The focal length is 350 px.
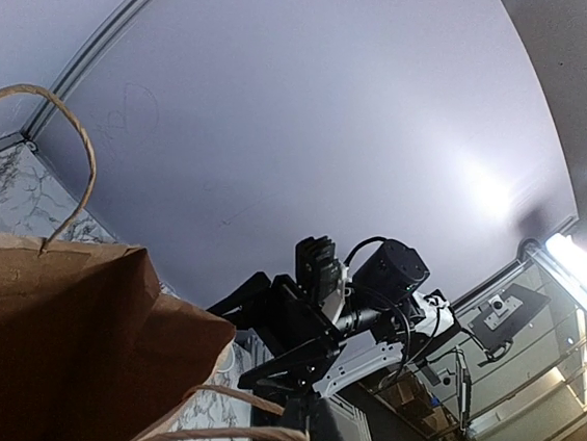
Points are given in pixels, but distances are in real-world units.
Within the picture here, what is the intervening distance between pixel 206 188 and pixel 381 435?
331.4 centimetres

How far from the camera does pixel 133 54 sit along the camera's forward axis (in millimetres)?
573

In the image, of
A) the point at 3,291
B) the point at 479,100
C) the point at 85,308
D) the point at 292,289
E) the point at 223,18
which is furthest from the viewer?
the point at 479,100

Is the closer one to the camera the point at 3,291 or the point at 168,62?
the point at 3,291

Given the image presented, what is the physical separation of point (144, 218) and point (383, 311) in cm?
55.1

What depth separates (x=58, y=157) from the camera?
63.6cm

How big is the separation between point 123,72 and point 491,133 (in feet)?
2.544

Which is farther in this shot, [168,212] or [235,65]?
[168,212]

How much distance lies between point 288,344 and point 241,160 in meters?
0.436

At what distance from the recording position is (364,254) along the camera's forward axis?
30.63 inches

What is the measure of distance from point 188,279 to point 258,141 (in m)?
0.356

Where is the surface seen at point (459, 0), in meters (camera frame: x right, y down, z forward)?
(0.326, -0.440, 0.551)

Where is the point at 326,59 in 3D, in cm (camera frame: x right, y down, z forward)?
(6.0, -29.7, 60.2)

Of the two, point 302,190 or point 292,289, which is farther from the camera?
point 302,190

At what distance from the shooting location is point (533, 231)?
0.787 m

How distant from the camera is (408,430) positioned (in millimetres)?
3657

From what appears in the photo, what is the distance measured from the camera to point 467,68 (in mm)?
612

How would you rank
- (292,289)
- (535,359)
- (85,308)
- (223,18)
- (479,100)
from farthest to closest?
(535,359)
(479,100)
(223,18)
(292,289)
(85,308)

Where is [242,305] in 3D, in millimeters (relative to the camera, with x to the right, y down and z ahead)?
(-49, 81, 327)

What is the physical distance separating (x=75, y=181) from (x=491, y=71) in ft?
3.020

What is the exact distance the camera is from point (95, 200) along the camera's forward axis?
68.7 centimetres

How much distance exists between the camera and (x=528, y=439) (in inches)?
132.72

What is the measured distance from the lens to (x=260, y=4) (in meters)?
0.553
